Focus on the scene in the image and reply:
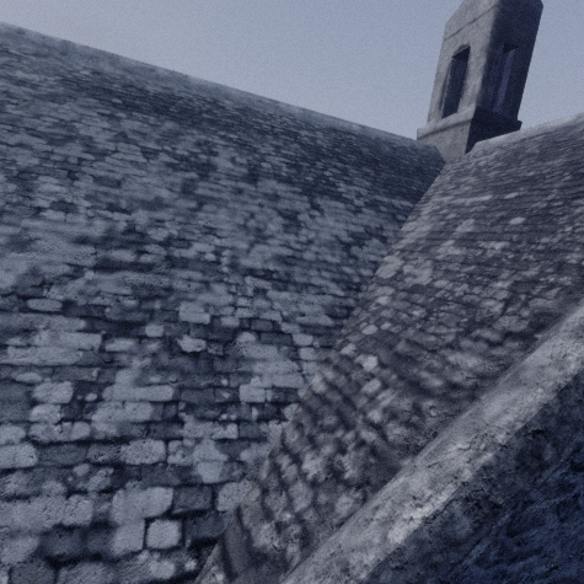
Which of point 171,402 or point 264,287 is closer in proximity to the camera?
point 171,402

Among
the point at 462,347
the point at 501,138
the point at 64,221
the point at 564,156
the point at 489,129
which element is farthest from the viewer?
the point at 489,129

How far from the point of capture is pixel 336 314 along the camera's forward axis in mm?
4974

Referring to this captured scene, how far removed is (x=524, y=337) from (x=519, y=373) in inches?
26.1

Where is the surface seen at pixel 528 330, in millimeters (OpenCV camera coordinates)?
(1853, 306, 3027)

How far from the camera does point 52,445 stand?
310 cm

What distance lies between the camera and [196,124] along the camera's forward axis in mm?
6712

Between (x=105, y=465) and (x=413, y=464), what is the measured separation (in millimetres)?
2431

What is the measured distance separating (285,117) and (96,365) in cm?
603

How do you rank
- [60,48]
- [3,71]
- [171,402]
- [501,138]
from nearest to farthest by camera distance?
[171,402] < [3,71] < [60,48] < [501,138]

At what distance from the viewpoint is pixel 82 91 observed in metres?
6.34

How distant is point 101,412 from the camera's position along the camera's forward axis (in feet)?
11.1

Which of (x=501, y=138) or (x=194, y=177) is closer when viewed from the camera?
(x=194, y=177)

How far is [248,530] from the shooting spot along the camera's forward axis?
2.92 metres

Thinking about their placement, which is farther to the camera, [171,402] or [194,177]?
[194,177]

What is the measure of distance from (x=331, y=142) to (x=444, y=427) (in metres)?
6.36

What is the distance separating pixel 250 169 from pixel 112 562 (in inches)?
209

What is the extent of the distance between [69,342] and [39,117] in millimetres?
3634

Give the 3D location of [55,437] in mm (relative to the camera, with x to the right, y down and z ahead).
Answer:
(-1917, 1188, 3148)

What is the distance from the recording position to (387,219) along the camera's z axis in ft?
21.9

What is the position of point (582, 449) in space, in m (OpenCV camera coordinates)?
(1.72, 0.94, 2.21)

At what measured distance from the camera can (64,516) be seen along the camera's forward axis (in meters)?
2.82

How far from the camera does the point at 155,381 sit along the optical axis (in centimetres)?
370
